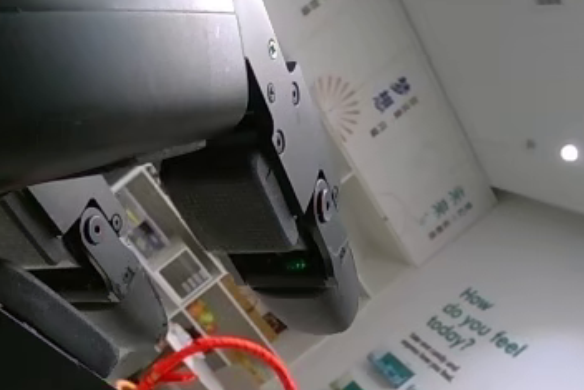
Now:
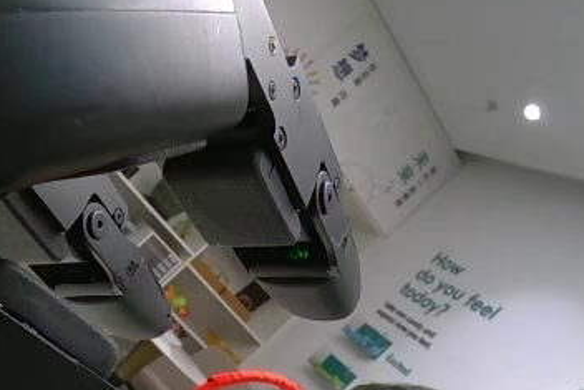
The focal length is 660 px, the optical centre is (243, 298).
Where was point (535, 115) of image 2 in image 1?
[572, 156]
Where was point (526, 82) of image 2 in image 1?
[565, 120]
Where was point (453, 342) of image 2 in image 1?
[476, 377]
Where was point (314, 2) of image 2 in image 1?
[359, 34]
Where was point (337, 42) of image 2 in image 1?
[380, 74]
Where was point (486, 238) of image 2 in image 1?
[517, 275]
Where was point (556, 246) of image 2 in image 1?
out of view
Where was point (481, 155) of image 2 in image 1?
[518, 193]
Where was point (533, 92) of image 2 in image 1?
[571, 131]
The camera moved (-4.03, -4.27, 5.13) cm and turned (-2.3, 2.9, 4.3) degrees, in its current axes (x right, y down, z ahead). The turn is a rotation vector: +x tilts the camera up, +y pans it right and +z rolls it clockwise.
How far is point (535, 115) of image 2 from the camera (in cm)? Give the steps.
In image 1: (572, 156)
Lens distortion: small
Corrected for the turn = (572, 156) rotated by (2.3, -2.9, -4.3) degrees = (522, 109)
Disparity in x = 522 - 535 = -13 px
Pixels from centre = 522 - 243 = 279 px
Depth = (focal length * move right - pixels from centre * move ahead) / disparity = (660 * (-4.03) - 279 * 5.13) / (-13) = (-2659.8 - 1431.27) / (-13) = -4091.07 / (-13) = 314.7 cm
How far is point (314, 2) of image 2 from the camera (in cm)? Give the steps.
In image 1: (359, 34)
Lens distortion: small
Corrected for the turn = (359, 34) rotated by (2.3, -2.9, -4.3) degrees = (305, -2)
Disparity in x = 305 - 314 = -9 px, too small to triangulate
Depth ≈ 344.1 cm
